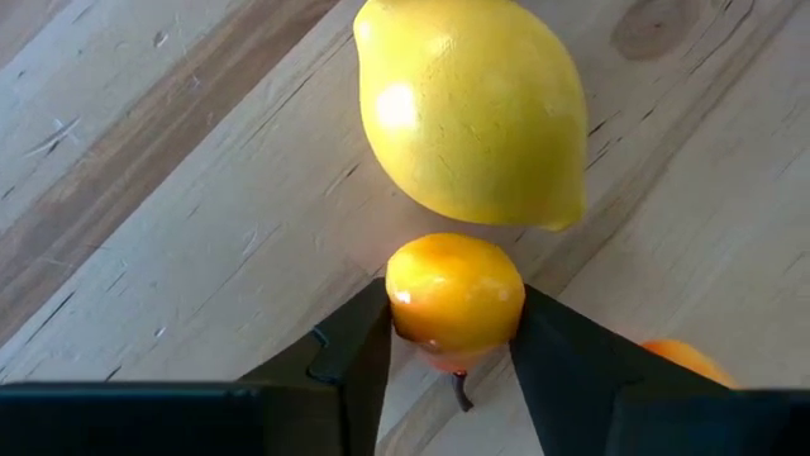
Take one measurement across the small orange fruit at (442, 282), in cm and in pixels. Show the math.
Physical size ≈ 3.1 cm
Endpoints: (407, 243), (499, 348)
Size in pixels = √((499 − 407)² + (348 − 243)²) = 140 px
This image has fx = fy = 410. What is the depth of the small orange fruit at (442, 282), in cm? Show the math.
Distance = focal length × physical size / size in pixels = 410 × 3.1 / 140 = 9.1 cm
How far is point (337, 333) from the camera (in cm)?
7.4
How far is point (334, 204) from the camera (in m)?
0.11
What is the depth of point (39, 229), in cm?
9.7
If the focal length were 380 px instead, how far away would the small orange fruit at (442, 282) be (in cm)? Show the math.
Distance = focal length × physical size / size in pixels = 380 × 3.1 / 140 = 8.4 cm
